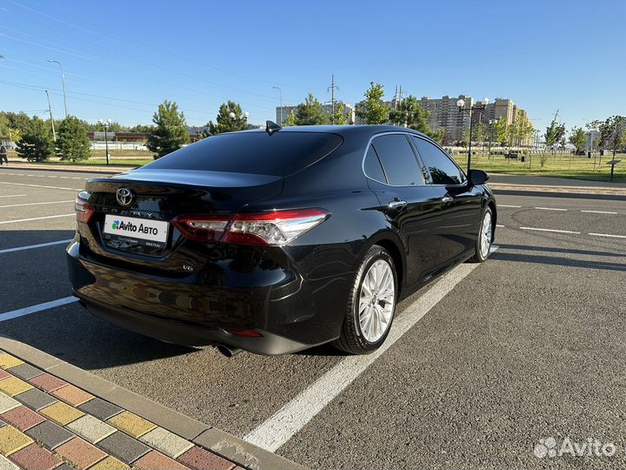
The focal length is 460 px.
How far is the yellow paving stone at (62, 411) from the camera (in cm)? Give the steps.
Edges: (40, 410), (83, 414)
Physical size ≈ 22.9 cm
Apparent size = √((83 - 40)² + (414 - 410)²) = 43 px
Depth = focal length · physical size / apparent size = 460 · 22.9 / 43 = 245.0 cm
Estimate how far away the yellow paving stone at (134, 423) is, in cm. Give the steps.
Edges: (107, 421), (156, 426)
Physical size ≈ 24.8 cm
Apparent size = √((156 - 107)² + (426 - 421)²) = 49 px
Depth = focal length · physical size / apparent size = 460 · 24.8 / 49 = 232.8 cm
